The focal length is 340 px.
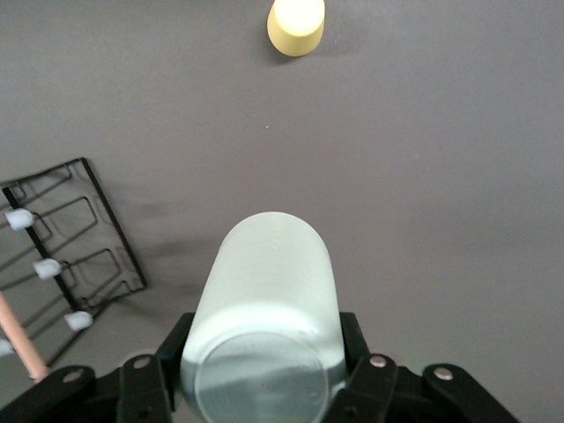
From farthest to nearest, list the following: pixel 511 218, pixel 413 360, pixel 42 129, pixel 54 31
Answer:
1. pixel 413 360
2. pixel 511 218
3. pixel 42 129
4. pixel 54 31

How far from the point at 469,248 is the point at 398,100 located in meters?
0.271

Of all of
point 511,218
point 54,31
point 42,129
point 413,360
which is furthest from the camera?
point 413,360

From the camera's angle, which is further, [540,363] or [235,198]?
[540,363]

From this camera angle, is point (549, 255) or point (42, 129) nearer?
point (42, 129)

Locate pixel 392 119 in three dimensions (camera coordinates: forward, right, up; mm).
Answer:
(499, 159, 137)

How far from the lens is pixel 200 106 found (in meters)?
0.486

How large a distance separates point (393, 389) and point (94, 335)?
62.7 cm

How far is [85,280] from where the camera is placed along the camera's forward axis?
55.7 cm

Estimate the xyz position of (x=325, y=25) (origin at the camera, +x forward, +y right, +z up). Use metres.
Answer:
(0.462, 0.056, 0.256)

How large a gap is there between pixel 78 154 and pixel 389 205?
476mm

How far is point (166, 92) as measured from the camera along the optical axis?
480 millimetres

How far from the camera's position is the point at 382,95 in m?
0.489

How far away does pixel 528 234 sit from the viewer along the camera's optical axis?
0.556 m

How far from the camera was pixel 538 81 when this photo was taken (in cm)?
48.9

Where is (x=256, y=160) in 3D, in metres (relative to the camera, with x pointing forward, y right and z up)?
(0.510, -0.042, 0.078)

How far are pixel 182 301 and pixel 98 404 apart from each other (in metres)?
0.493

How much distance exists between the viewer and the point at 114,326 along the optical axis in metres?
0.582

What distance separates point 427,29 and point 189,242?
46.8 cm

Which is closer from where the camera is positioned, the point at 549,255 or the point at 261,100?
the point at 261,100

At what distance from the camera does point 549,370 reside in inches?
24.99

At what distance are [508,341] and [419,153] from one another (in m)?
0.395

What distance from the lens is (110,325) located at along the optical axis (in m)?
0.582
